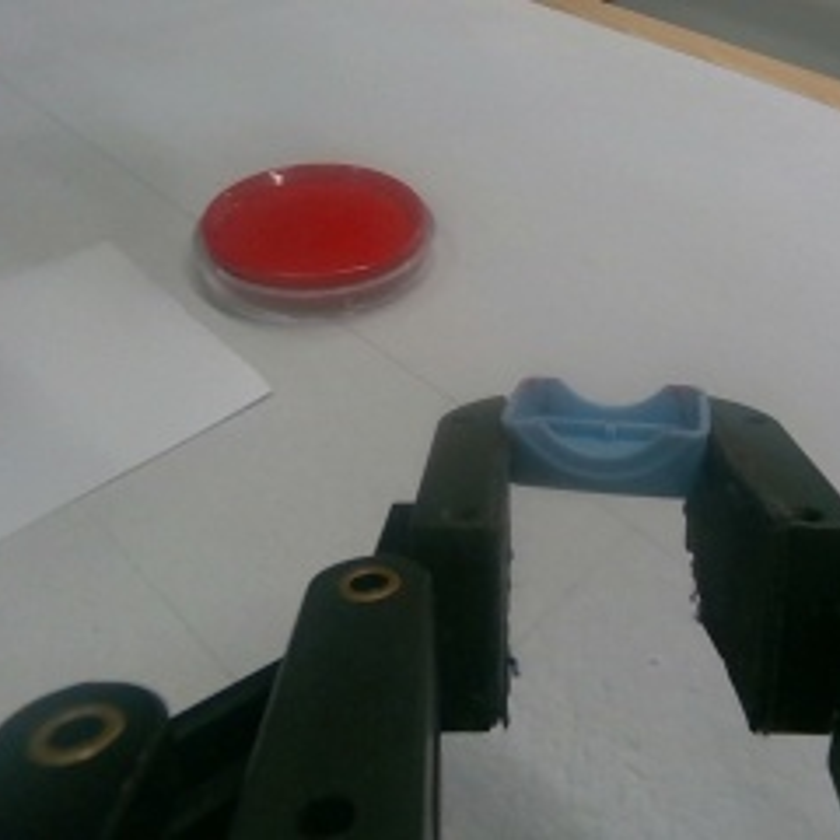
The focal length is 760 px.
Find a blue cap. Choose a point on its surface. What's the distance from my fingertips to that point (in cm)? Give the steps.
Where the fingertips would meet: pixel (594, 463), depth ≈ 11.2 cm
Blue cap: pixel (607, 432), depth ≈ 9.7 cm
Forward = object depth − fingertip depth = 9.7 − 11.2 = -1.5 cm
Right of the fingertips ≈ 0.0 cm
Down from the fingertips ≈ -0.5 cm
Total distance = √(forward² + right² + down²) = √((-1.5)² + 0.0² + (-0.5)²) = 1.6 cm
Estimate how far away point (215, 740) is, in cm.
6.4
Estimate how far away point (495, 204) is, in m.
0.30
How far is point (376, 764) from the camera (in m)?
0.05
